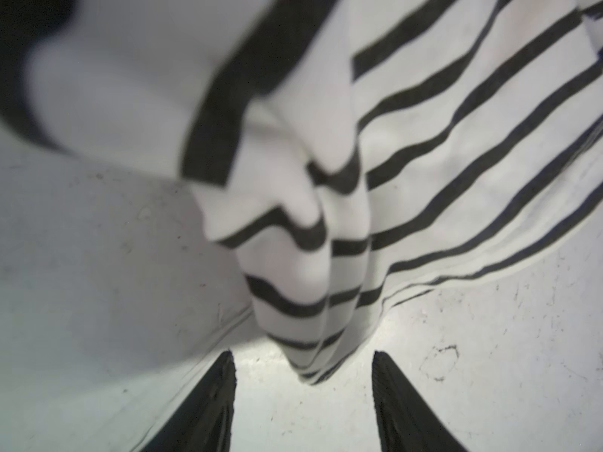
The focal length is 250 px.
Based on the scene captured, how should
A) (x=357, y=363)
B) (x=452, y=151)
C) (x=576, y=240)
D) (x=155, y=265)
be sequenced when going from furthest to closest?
(x=576, y=240) > (x=357, y=363) > (x=155, y=265) > (x=452, y=151)

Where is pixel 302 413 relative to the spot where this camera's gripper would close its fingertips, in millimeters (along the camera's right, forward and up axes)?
(-2, 27, -35)

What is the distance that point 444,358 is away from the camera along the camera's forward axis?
13.8 centimetres

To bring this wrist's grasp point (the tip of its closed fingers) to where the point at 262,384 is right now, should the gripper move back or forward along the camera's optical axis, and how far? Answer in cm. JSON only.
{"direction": "forward", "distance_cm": 2.1}

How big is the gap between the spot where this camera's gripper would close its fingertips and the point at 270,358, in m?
0.027

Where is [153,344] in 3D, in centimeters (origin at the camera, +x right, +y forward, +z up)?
(-6.0, 10.5, -4.5)

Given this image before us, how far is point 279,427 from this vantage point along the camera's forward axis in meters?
0.121

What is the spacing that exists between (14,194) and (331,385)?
0.145 metres

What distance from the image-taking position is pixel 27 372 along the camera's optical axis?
3.81 inches

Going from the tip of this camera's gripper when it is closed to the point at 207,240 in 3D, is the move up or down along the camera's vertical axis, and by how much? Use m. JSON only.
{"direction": "up", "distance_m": 0.044}

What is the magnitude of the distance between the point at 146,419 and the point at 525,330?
0.671ft

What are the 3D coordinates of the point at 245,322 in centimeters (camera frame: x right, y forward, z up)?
(-2.4, 11.2, -3.9)

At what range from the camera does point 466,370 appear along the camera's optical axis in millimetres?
142

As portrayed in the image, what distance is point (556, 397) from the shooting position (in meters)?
0.162

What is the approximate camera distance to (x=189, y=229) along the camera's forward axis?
10.2cm

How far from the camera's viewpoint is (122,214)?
3.81 inches

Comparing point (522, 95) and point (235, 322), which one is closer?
point (522, 95)

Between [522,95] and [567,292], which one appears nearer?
[522,95]

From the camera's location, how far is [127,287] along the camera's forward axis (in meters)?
0.100

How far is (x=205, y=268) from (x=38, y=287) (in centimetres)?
5.7

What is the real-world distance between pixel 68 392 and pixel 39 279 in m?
0.043

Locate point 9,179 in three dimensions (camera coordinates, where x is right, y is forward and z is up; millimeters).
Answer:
(-99, 89, 15)

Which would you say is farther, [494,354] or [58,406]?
[494,354]

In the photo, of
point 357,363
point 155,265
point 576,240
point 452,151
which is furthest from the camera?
point 576,240

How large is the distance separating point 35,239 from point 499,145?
164 mm

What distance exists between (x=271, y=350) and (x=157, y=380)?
0.047 meters

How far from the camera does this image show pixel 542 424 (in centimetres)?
16.2
